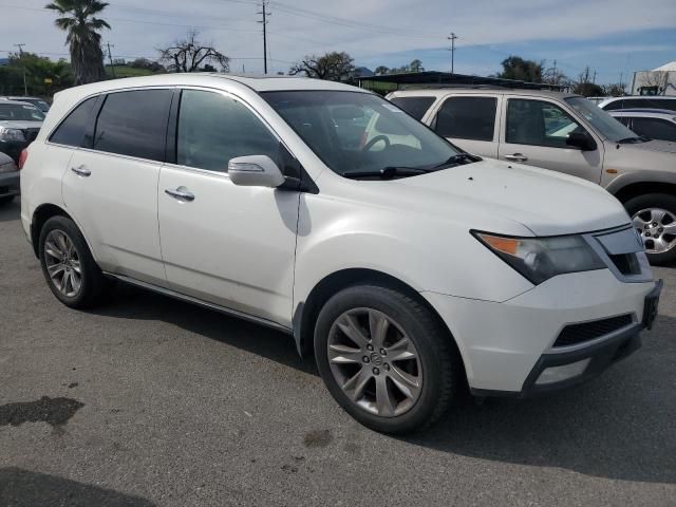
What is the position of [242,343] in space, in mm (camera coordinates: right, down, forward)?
(-674, 637, 4164)

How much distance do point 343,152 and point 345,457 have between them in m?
1.67

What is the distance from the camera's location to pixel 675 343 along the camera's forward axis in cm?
413

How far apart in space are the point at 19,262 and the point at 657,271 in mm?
6640

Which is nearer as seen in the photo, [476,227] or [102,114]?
[476,227]

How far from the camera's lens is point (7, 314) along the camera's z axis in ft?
15.5

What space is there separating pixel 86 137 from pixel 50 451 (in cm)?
242

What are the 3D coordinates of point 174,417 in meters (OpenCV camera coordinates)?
(-0.88, 0.89, 3.20)

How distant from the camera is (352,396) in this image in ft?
10.2

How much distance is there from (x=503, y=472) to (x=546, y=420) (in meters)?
0.57

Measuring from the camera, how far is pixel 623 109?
38.2 feet

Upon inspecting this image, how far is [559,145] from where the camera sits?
6543 mm

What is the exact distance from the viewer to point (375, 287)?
114 inches

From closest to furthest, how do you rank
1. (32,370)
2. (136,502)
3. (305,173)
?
(136,502)
(305,173)
(32,370)

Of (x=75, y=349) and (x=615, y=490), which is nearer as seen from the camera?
(x=615, y=490)

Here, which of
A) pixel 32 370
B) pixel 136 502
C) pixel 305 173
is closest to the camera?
pixel 136 502

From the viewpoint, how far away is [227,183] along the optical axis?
3.45m

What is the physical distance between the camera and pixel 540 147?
21.7 feet

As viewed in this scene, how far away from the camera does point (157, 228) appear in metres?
3.80

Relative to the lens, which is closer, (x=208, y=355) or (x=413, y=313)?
(x=413, y=313)

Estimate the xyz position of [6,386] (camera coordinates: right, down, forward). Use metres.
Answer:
(-1.99, 0.80, 3.55)

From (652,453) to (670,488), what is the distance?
0.88 feet

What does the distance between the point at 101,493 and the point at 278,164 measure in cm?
185
